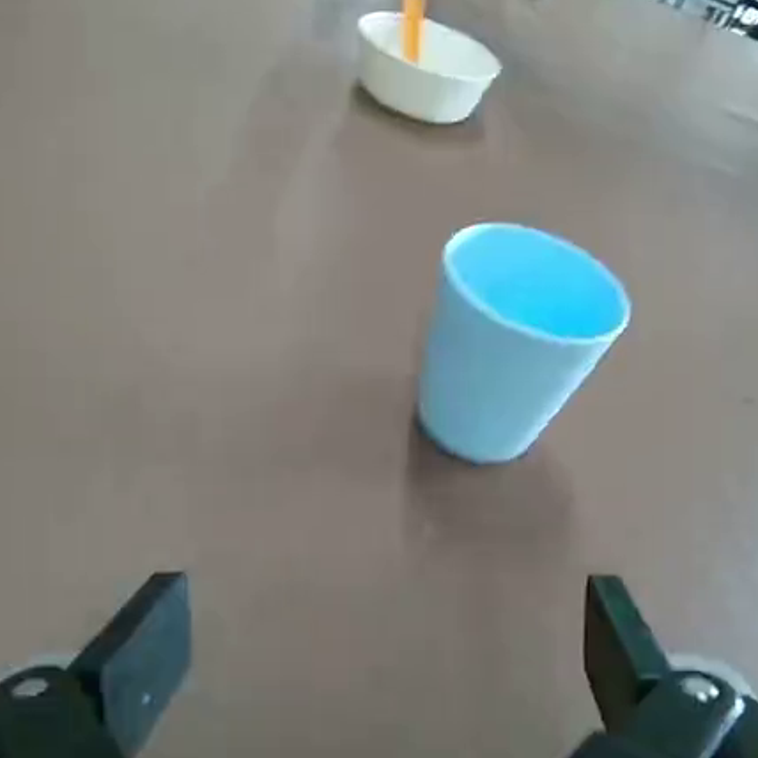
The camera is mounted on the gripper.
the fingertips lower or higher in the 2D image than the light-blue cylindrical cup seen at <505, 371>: Lower.
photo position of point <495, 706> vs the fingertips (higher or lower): Lower.
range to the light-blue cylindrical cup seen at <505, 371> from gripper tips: 12 cm.
